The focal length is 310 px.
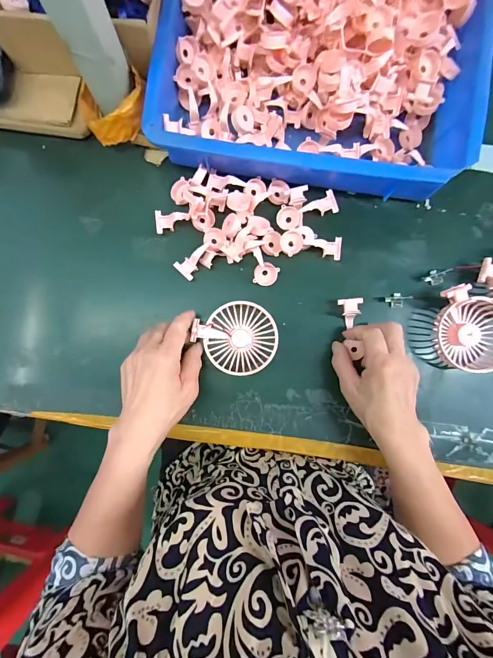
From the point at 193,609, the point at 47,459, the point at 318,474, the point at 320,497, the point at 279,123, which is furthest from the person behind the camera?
the point at 47,459

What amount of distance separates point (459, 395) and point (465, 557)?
0.179 metres

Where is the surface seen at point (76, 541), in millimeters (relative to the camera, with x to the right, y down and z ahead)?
(-175, 219, 310)

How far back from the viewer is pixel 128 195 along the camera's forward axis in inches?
16.61

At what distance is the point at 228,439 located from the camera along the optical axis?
0.403m

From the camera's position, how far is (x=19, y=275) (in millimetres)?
417

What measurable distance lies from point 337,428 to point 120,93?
48.6 centimetres

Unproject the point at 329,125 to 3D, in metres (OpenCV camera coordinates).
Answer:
(0.098, -0.242, 0.387)

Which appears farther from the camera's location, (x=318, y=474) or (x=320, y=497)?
(x=318, y=474)

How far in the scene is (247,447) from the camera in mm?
406

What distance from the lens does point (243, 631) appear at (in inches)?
7.31

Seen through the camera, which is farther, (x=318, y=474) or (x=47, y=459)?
(x=47, y=459)

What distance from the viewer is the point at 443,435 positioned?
40.5 centimetres

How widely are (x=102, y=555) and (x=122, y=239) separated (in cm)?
37.2

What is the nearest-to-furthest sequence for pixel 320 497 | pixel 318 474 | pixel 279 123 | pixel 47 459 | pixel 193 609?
pixel 193 609 < pixel 320 497 < pixel 318 474 < pixel 279 123 < pixel 47 459

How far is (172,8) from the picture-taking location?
1.201 feet

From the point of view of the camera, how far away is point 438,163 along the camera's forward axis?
1.287ft

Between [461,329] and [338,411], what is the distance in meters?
0.182

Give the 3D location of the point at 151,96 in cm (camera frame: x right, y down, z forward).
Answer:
(-10.8, -26.1, 35.8)

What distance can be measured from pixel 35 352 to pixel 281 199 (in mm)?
385

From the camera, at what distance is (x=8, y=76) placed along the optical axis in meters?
0.391

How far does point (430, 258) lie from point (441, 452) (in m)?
0.250

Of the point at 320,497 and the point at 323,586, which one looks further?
the point at 320,497
